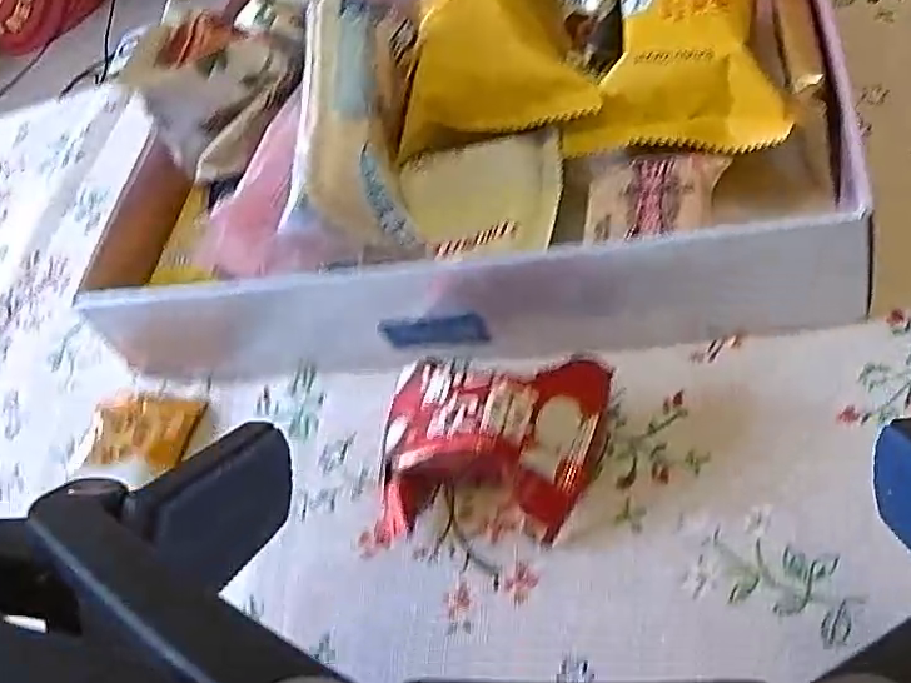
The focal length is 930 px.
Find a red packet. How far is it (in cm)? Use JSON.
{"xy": [497, 447], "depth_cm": 22.0}
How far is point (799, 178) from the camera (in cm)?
28.9
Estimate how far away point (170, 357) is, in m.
0.292
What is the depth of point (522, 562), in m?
0.231
